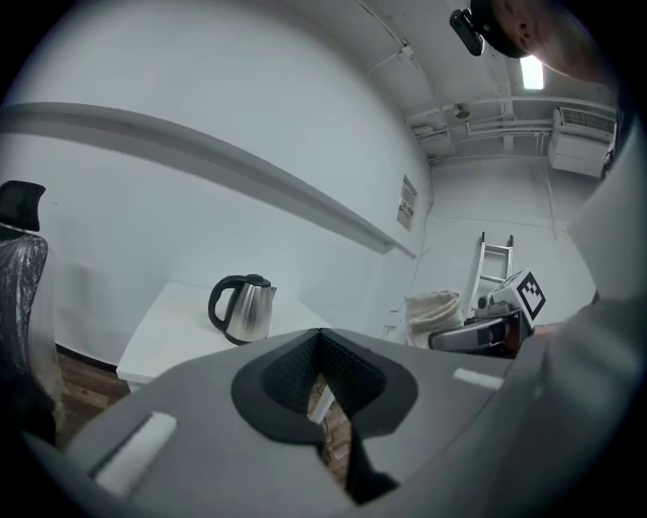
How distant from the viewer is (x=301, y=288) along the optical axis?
1066 millimetres

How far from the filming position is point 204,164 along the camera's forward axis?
576 mm

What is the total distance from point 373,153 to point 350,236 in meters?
0.714

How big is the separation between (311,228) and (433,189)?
7.009ft

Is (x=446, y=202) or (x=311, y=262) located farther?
(x=446, y=202)

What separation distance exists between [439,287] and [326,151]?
194.6cm

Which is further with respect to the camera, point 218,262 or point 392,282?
point 392,282

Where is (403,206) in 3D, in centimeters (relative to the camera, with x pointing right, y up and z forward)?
(88.8, 55.7, 152.5)

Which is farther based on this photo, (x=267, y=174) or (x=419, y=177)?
(x=419, y=177)

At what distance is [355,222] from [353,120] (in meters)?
0.796

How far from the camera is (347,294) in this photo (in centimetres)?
136.9

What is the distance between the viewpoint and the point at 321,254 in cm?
111.3

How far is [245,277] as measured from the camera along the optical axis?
43.7cm

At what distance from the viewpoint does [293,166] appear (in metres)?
0.707

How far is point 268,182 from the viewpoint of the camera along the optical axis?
79.2cm

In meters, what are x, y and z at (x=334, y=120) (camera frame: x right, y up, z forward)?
(0.071, 0.892, 0.799)

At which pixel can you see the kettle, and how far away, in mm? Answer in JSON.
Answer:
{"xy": [245, 311], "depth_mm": 412}

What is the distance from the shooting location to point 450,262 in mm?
1601
